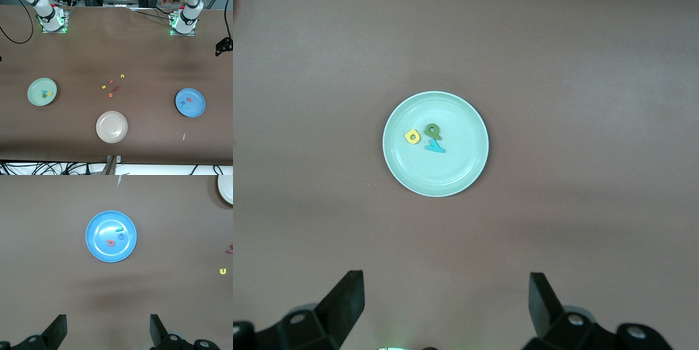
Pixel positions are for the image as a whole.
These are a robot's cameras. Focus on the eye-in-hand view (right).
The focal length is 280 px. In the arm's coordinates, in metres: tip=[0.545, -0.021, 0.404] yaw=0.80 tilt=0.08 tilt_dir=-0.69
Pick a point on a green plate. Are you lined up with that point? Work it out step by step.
Green plate: at (451, 177)
Spot straight below the gripper: (458, 165)
Error right in the picture ≈ -0.015 m
Error up in the picture ≈ -0.022 m
Picture right, in the arm's axes = (cos(yaw), sin(yaw)) = (cos(0.80), sin(0.80)) = (0.697, 0.717)
Picture up, in the arm's axes = (-sin(yaw), cos(yaw)) = (-0.717, 0.697)
Move = error right * picture right + error up * picture up = -0.015 * (0.697, 0.717) + (-0.022) * (-0.717, 0.697) = (0.005, -0.026) m
New position = tip + move = (0.545, -0.021) + (0.005, -0.026) = (0.550, -0.047) m
Length of the move = sqrt(0.005^2 + (-0.026)^2) = 0.026 m
Lined up (within 0.02 m)? 0.026 >= 0.02, so no
